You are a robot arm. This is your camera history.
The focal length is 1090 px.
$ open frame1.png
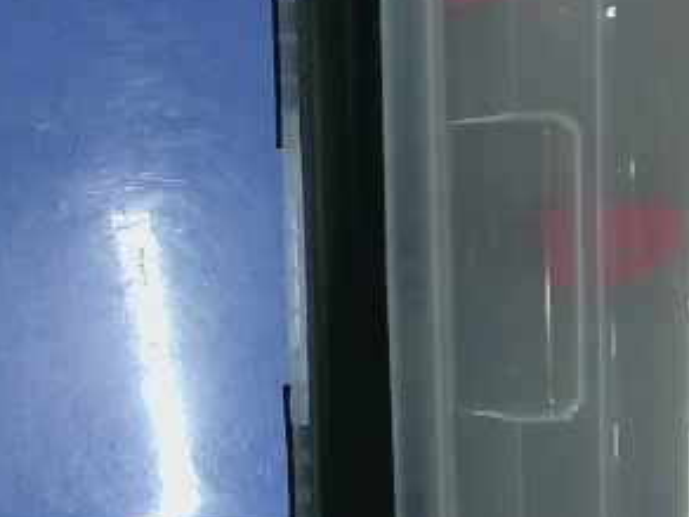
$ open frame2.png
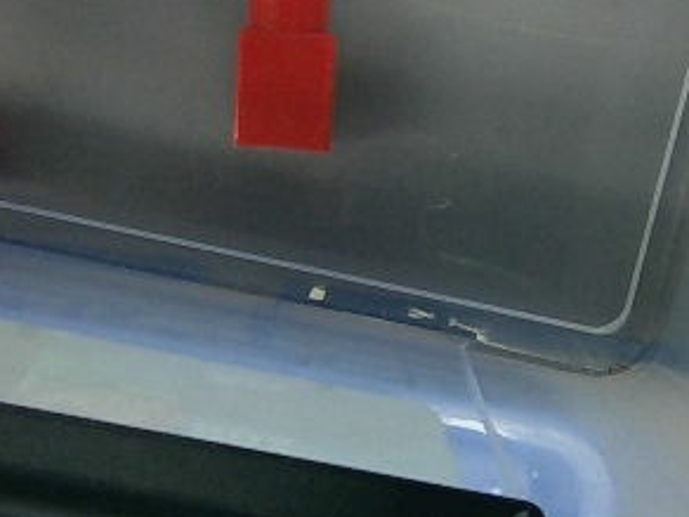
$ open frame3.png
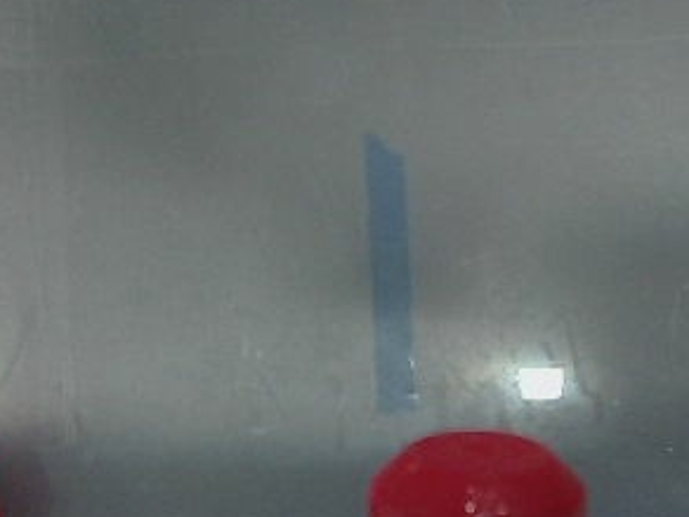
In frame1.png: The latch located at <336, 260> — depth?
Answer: Roughly 11.7 in from the viewpoint.
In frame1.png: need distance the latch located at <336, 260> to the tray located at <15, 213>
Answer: My estimate is 8.8 in.
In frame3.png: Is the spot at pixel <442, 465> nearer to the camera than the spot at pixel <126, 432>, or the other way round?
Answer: It looks like the spot at pixel <442, 465> is nearer.
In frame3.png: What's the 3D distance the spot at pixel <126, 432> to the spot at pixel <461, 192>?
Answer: I get 4.3 in.
